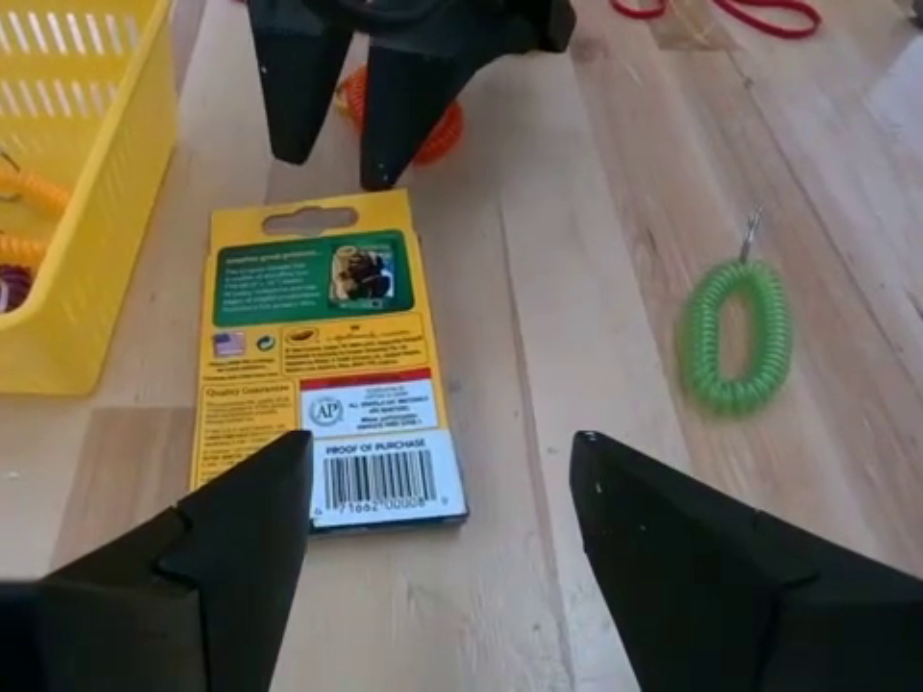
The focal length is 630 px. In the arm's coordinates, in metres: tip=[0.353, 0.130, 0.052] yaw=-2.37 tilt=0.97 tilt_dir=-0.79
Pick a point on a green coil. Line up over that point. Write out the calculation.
Green coil: at (735, 396)
Where the gripper would land: (426, 564)
Error right in the image ~ 0.095 m
Error up in the image ~ 0.049 m
Image right, in the arm's axes = (cos(yaw), sin(yaw)) = (cos(-2.37), sin(-2.37)) = (-0.717, -0.697)
Image up, in the arm's axes = (-sin(yaw), cos(yaw)) = (0.697, -0.717)
Move = error right * image right + error up * image up = 0.095 * (-0.717, -0.697) + 0.049 * (0.697, -0.717) = (-0.034, -0.101) m
New position = tip + move = (0.353, 0.130) + (-0.034, -0.101) = (0.319, 0.029) m
Length of the move = sqrt((-0.034)**2 + (-0.101)**2) = 0.107 m
Lined up before moving (within 0.02 m)? 0.107 >= 0.02, so no
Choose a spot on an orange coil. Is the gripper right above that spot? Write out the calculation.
Orange coil: at (449, 141)
Where the gripper would land: (426, 564)
Error right in the image ~ 0.014 m
Error up in the image ~ 0.165 m
Image right, in the arm's axes = (cos(yaw), sin(yaw)) = (cos(-2.37), sin(-2.37)) = (-0.717, -0.697)
Image up, in the arm's axes = (-sin(yaw), cos(yaw)) = (0.697, -0.717)
Move = error right * image right + error up * image up = 0.014 * (-0.717, -0.697) + 0.165 * (0.697, -0.717) = (0.105, -0.128) m
New position = tip + move = (0.353, 0.130) + (0.105, -0.128) = (0.458, 0.002) m
Length of the move = sqrt(0.105**2 + (-0.128)**2) = 0.166 m
Lined up (within 0.02 m)? 0.166 >= 0.02, so no
